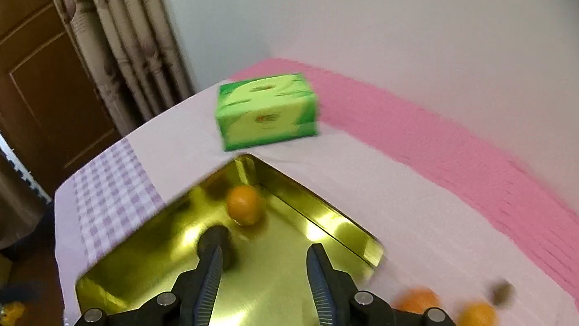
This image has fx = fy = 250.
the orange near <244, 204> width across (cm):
3.9
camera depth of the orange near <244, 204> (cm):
24.5
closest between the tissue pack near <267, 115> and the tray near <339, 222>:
tray
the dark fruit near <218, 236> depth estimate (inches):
8.9
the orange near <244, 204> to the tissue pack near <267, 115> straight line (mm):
129
